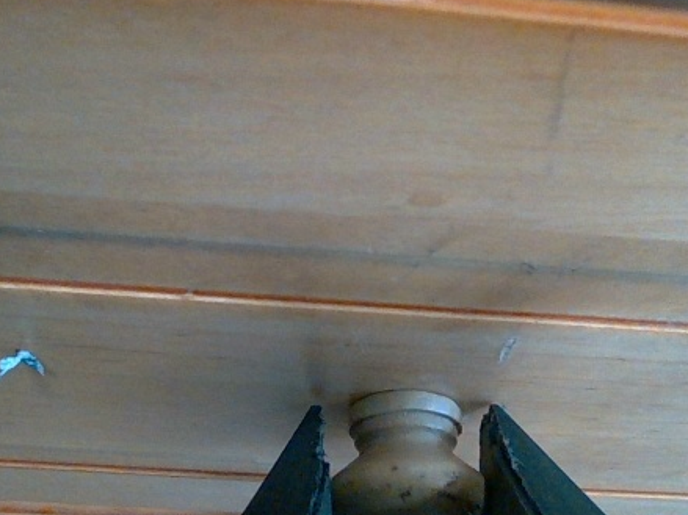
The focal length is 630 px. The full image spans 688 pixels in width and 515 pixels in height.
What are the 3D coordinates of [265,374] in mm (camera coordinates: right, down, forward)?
(-11, 17, 90)

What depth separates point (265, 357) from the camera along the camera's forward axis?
8.5 cm

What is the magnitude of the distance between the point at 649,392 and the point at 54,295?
0.084 meters

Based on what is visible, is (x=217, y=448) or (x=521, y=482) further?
(x=217, y=448)

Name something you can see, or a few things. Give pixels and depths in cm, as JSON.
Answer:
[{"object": "round pale knob", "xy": [408, 471], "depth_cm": 8.4}, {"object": "drawer", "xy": [151, 213], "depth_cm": 6.3}]

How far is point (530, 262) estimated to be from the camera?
0.224ft

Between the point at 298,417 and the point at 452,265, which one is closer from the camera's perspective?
the point at 452,265

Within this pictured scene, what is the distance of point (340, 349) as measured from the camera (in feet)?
0.275

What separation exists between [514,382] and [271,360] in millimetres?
36

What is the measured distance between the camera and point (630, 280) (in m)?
0.071

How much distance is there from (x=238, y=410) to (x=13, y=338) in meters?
0.036

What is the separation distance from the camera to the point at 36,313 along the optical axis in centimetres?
7.6

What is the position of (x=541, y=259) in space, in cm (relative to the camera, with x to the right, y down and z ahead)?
(2.1, 0.0, 6.8)

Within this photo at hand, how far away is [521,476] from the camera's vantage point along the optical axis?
0.076 meters

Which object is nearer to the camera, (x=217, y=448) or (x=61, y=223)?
(x=61, y=223)

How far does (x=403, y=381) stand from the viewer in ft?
0.299

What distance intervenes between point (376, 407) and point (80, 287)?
0.149 feet

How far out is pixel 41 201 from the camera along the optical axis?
0.204 feet
